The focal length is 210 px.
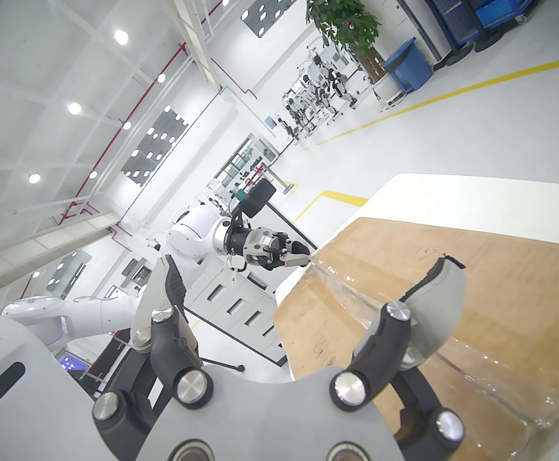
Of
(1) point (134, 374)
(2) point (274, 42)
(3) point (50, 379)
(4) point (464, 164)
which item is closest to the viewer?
(1) point (134, 374)

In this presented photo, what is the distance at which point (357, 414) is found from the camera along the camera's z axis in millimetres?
57

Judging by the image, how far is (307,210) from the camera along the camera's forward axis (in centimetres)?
259.5

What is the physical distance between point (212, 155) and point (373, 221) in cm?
535.7

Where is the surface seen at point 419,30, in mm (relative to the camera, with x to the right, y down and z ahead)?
(1581, -2244, 2137)

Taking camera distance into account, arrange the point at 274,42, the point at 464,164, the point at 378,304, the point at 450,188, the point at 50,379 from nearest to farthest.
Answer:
the point at 378,304, the point at 50,379, the point at 450,188, the point at 464,164, the point at 274,42

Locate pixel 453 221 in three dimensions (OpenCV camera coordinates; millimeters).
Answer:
(365, -24, 429)

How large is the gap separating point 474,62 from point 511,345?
306.5 centimetres

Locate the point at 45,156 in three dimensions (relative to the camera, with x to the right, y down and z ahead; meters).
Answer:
(-3.840, -1.310, 3.355)

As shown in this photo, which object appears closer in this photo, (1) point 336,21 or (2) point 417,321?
(2) point 417,321

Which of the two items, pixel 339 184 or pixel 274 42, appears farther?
pixel 274 42

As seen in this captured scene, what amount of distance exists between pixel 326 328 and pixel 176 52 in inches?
233.58

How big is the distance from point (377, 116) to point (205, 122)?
12.434ft

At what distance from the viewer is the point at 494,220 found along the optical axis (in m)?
0.363

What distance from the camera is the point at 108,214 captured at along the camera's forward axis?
5.075 m

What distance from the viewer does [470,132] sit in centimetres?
140.3

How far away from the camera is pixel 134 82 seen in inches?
157.75

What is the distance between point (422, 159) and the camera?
5.308ft

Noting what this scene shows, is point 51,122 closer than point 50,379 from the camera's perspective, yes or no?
No

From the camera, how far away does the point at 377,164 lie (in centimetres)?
207.2

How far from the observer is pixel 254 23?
4309 millimetres

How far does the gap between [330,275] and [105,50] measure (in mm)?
4930

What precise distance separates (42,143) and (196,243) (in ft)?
15.576
